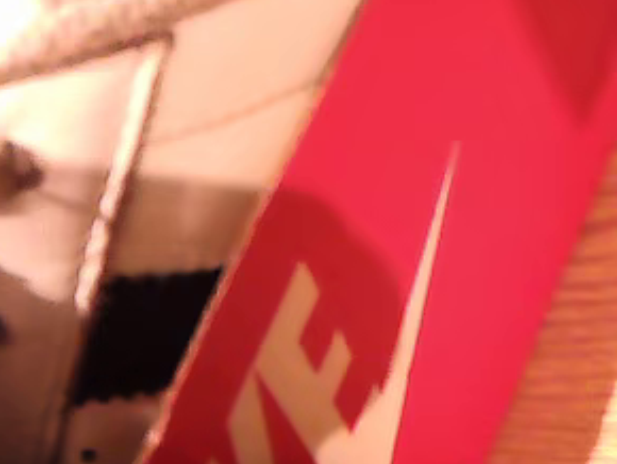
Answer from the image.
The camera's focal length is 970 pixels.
Prompt: depth of the spot at (611, 367)
In mm, please.
Response: 164 mm

Prompt: Compared to the spot at (411, 156), how much farther from the lens is the spot at (477, 365)? In mm, please.
Response: 28 mm

Prompt: Taking depth into account, what's the distance between the spot at (177, 94) and the spot at (462, 167)? In mm, please.
Response: 47 mm

